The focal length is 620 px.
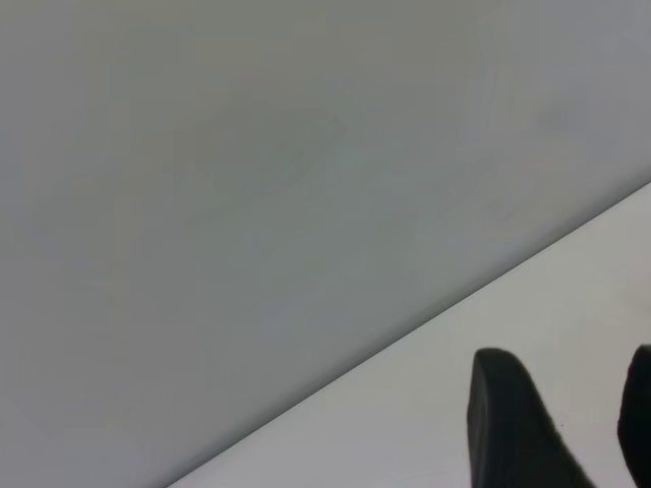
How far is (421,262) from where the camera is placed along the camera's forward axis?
53.6cm

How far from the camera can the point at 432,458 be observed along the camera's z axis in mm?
484

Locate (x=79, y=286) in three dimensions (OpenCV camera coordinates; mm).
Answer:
(-167, 23, 415)

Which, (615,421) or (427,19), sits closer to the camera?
(427,19)

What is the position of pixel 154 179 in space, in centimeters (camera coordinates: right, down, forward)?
(-11.0, -4.5, 38.7)

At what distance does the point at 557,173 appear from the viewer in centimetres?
53.5

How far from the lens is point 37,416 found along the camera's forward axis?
471mm

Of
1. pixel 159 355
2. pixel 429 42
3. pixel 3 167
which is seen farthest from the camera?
pixel 159 355

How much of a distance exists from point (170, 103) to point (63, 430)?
28.5 cm

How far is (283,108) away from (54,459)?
0.340 metres

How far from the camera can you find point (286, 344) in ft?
1.739

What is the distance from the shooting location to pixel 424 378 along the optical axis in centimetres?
52.9

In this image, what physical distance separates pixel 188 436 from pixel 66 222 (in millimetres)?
248

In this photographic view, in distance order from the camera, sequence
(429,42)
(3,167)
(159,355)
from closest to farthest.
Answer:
1. (3,167)
2. (429,42)
3. (159,355)

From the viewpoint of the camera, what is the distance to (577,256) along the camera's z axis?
1.831 ft

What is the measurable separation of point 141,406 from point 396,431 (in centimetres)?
20.6

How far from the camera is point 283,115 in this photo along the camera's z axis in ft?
1.294

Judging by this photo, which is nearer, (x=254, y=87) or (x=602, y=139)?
(x=254, y=87)

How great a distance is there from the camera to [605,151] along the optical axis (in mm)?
542

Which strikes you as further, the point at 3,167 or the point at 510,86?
the point at 510,86

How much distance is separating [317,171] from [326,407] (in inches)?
8.70

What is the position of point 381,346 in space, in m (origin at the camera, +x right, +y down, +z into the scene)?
(0.046, 0.088, 0.578)

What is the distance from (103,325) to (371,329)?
9.13 inches
